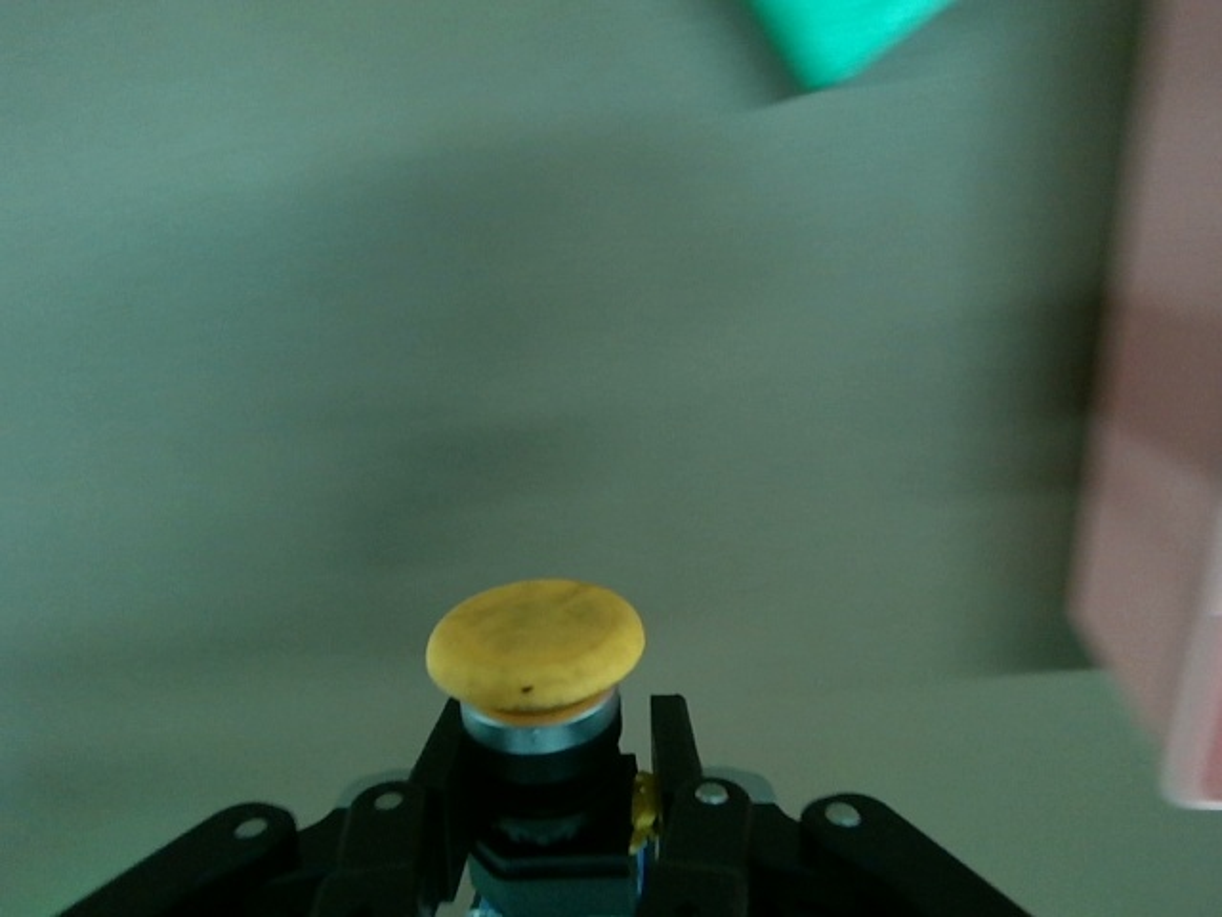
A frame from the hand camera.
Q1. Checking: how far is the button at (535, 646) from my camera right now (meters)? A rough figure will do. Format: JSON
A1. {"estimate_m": 0.12}

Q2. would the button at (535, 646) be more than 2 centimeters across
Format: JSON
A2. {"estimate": true}

